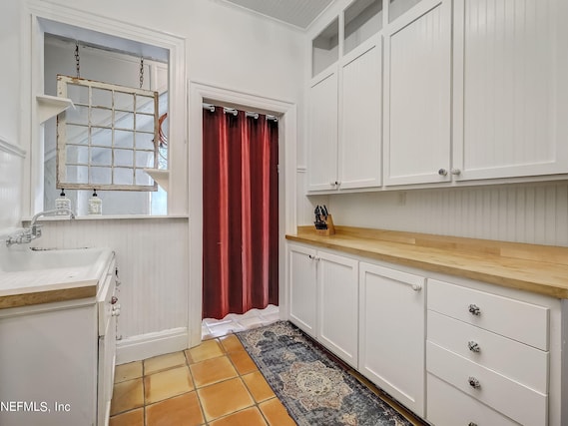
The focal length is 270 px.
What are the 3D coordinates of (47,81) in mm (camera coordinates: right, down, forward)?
(-2044, -1135, 2303)

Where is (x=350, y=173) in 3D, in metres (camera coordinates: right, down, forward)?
(0.52, -0.31, 2.11)

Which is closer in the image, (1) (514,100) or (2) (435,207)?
(1) (514,100)

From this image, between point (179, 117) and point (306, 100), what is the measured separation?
3.91 feet

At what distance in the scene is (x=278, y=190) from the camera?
282 cm

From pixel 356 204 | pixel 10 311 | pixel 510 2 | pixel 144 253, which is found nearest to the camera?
pixel 10 311

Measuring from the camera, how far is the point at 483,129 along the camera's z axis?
135cm

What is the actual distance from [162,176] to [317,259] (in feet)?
4.34

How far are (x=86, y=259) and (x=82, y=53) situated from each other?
1.86 meters

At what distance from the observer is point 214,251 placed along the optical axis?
2514 millimetres

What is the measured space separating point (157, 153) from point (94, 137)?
54 cm

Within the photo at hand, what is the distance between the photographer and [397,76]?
5.67ft

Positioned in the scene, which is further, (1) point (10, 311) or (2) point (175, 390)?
(2) point (175, 390)

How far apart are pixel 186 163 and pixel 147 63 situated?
3.67 feet

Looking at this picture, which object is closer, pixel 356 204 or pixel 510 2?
pixel 510 2

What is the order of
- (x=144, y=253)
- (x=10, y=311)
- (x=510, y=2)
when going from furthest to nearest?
(x=144, y=253) → (x=510, y=2) → (x=10, y=311)

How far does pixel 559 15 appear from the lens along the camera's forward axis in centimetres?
109

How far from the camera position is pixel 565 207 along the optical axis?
1321 millimetres

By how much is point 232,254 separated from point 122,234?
101cm

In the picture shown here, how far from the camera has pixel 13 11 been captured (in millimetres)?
1500

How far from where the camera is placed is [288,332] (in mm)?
2323

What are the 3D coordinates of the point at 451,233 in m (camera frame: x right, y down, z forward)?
(1.06, 0.13, 1.74)

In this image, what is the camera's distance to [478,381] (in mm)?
1078
